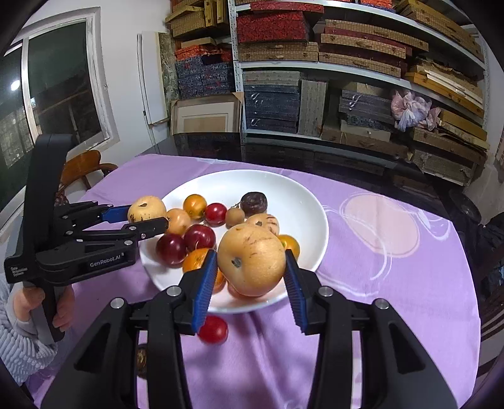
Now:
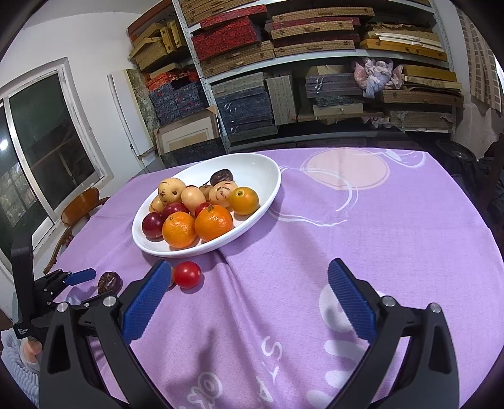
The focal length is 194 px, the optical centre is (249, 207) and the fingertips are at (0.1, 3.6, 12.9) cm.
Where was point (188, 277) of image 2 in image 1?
[214, 334]
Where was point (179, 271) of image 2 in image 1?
[206, 326]
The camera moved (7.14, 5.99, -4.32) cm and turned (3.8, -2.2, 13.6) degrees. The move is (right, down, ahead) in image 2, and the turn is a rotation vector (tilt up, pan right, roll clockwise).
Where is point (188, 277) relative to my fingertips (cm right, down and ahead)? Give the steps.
In image 1: (214, 334)
Lens distortion: too large to triangulate
Depth: about 18.9 cm
Right of the camera: about -6.4 cm
Down from the camera: about 7.4 cm
Offset = (right, down, depth) - fingertips = (-6.4, 7.4, 18.9) - (0.1, 3.6, 12.9) = (-6.5, 3.8, 6.0) cm
If I closed now, would that point be between the fingertips? no
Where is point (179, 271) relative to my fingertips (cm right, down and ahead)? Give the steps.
In image 1: (206, 326)
Lens distortion: too large to triangulate
Depth: about 19.2 cm
Right of the camera: about -7.6 cm
Down from the camera: about 7.0 cm
Offset = (right, down, depth) - fingertips = (-7.6, 7.0, 19.2) - (0.1, 3.6, 12.9) = (-7.7, 3.4, 6.3) cm
If I closed now, would that point be between the fingertips? no
